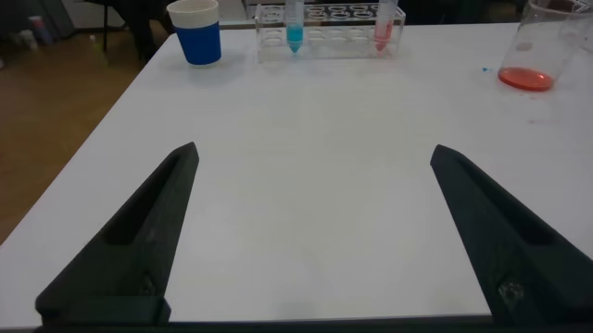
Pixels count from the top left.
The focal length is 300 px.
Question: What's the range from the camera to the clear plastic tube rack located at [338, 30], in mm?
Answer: 502

